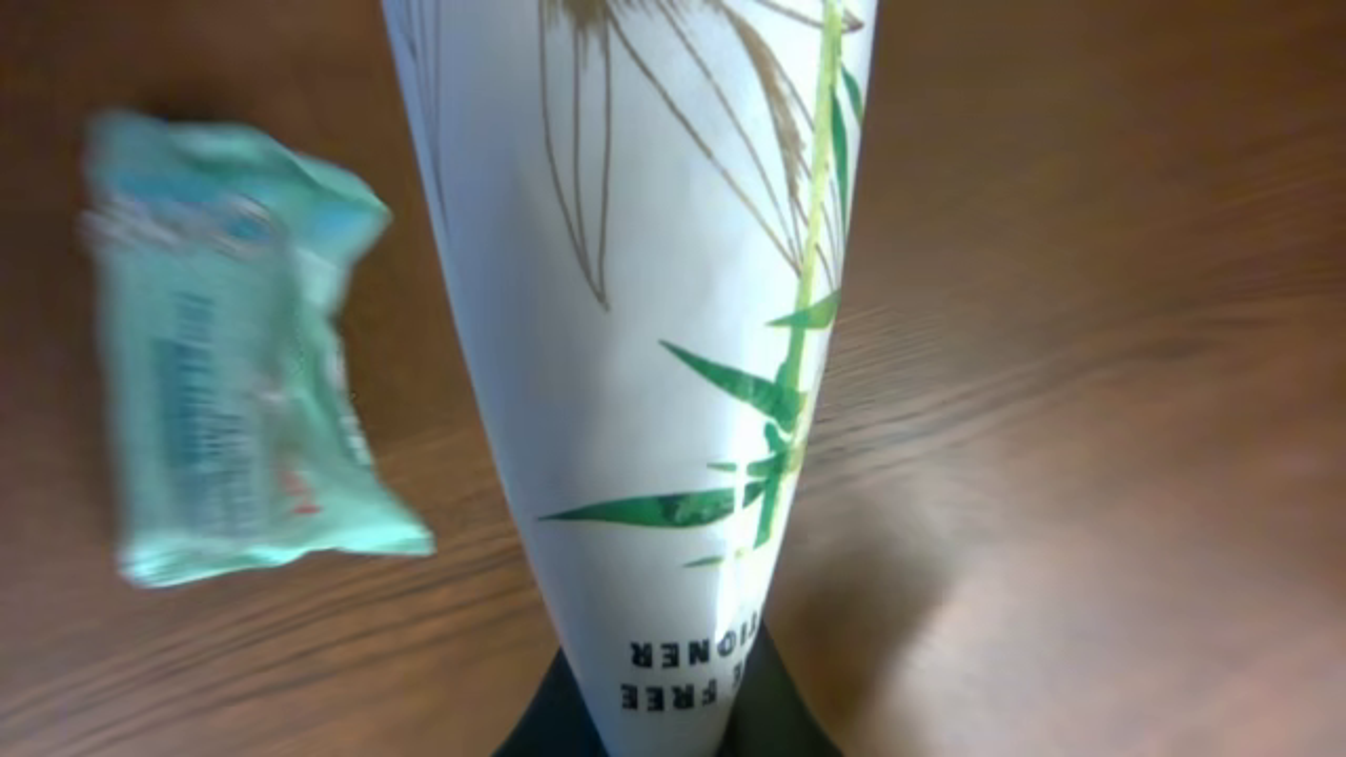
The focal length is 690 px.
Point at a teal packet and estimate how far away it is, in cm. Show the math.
Position in the image: (236, 223)
Endpoints: (224, 126), (277, 564)
Size in the image = sqrt((277 - 224)^2 + (564 - 126)^2) = 441 px
Actual size: about 12.2 cm
Depth = focal length * actual size / size in the image = 690 * 12.2 / 441 = 19.1 cm
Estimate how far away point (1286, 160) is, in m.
0.34
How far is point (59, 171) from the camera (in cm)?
18.9
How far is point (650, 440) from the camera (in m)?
0.06
